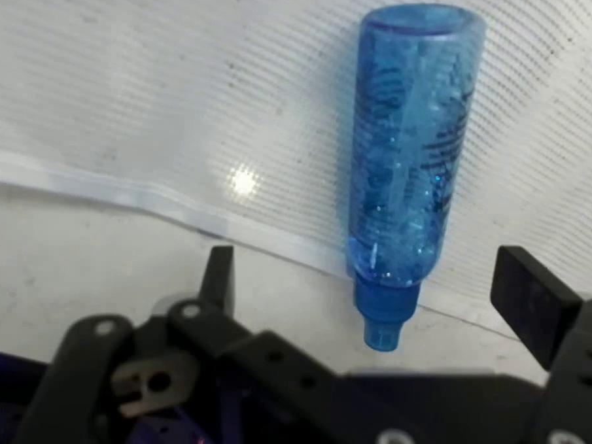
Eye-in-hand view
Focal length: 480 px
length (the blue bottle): 11.0 centimetres
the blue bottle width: 3.0 centimetres
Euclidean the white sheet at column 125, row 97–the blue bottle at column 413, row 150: 8.3 centimetres
